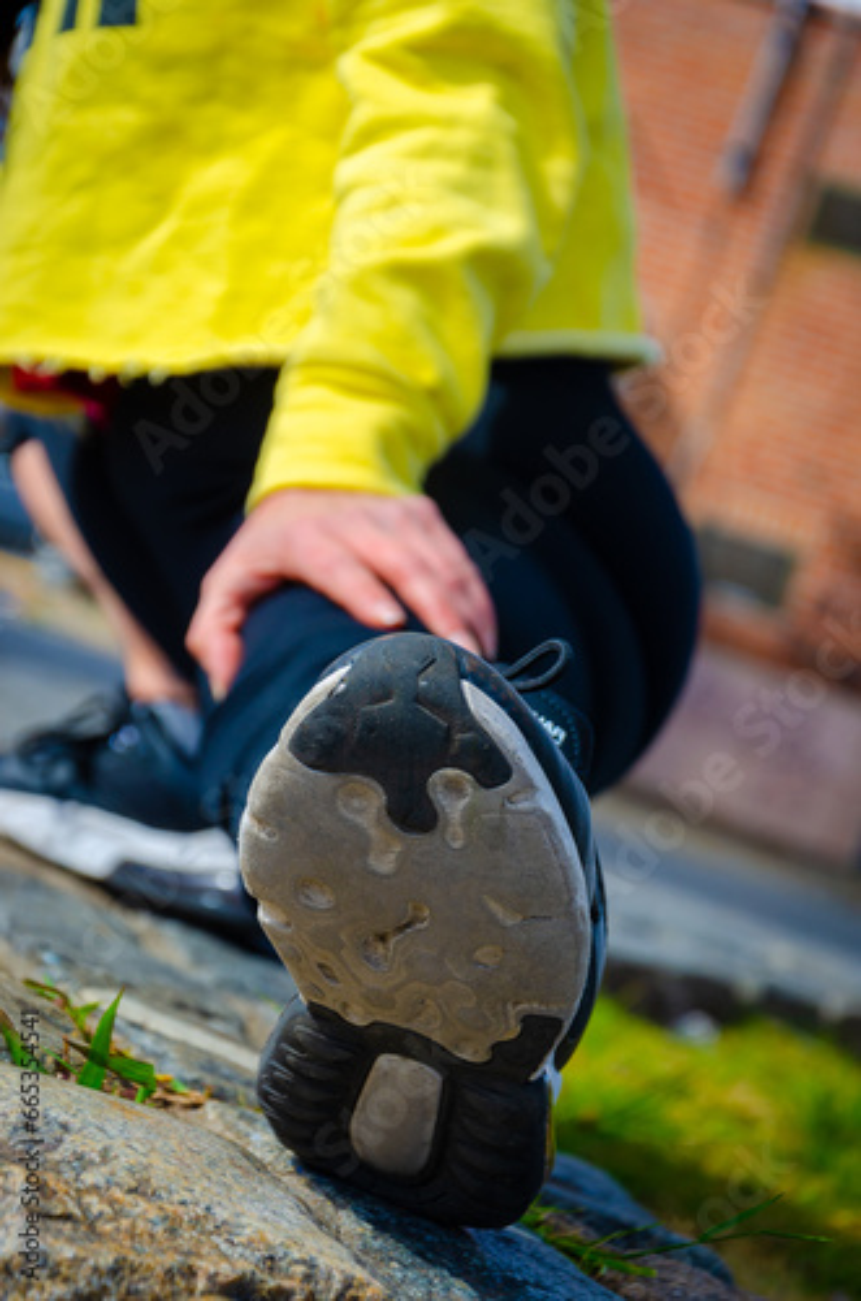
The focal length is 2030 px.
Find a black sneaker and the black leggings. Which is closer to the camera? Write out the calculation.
Black sneaker: at (422, 925), depth ≈ 84.6 cm
Black leggings: at (487, 487), depth ≈ 115.8 cm
Comparison: 84.6 < 115.8
Answer: black sneaker
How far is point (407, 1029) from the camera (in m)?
0.878
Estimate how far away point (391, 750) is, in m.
0.817
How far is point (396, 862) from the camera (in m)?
0.834
